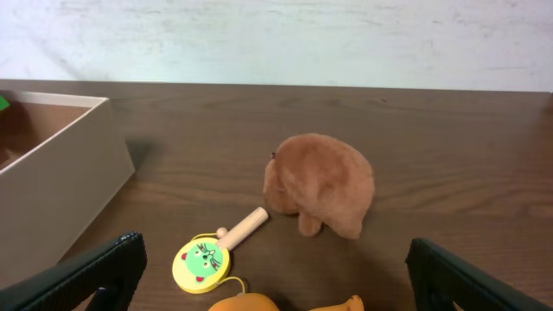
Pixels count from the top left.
[request] I want a half-size crop that includes the part of the square white cardboard box at (62,180). Which half do I discard, left or right?
[reply] Right.
[request] Where should a highlight box go to cover the square white cardboard box at (62,180), right or left?
[reply] Left.
